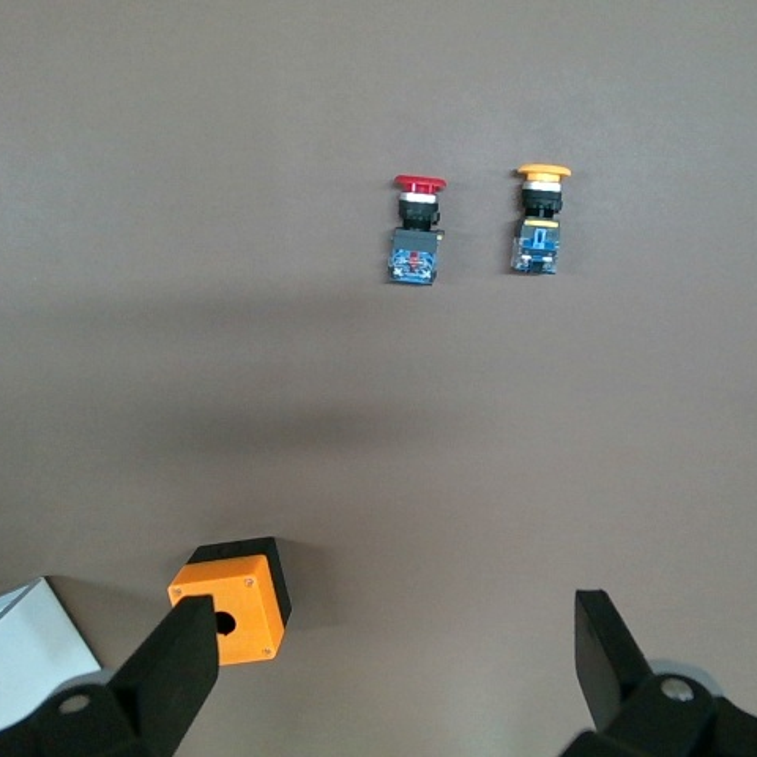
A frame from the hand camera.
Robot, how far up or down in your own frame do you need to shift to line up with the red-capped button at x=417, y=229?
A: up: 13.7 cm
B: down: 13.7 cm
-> A
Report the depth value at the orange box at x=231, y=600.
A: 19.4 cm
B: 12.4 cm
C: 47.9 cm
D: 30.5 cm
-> C
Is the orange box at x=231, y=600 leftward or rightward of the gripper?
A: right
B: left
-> B
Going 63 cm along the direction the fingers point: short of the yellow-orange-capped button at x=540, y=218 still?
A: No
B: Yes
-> A
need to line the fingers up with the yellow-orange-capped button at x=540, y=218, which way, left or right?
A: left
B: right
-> B
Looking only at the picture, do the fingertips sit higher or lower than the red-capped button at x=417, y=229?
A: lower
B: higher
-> A
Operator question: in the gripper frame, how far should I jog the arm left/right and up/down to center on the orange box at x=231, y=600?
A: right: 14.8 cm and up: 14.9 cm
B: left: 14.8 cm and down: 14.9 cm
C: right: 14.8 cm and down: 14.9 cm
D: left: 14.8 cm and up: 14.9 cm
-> B
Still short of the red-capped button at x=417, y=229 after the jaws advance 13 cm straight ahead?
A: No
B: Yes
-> B
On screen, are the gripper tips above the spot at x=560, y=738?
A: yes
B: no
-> A
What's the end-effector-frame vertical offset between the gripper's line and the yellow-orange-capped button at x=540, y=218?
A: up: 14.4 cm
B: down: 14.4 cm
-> A
